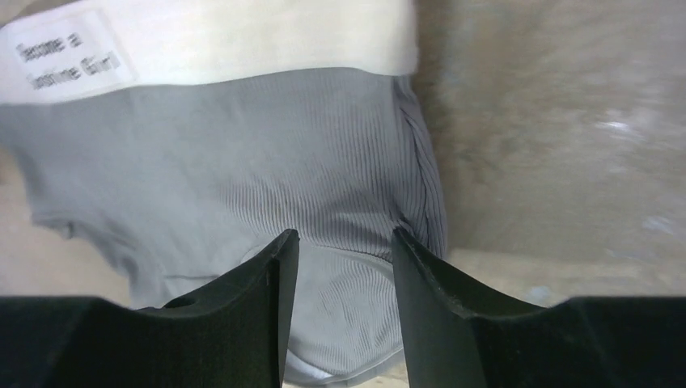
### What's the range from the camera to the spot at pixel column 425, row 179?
approx. 12.9 centimeters

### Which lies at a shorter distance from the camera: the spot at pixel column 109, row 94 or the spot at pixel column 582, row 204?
the spot at pixel column 582, row 204

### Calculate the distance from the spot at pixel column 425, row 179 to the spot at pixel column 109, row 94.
approx. 15.6 centimeters

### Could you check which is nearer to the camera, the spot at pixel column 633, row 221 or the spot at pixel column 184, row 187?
the spot at pixel column 633, row 221

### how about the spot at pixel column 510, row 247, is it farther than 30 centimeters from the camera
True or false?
false

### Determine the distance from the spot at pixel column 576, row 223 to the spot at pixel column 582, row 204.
approx. 0.8 centimeters

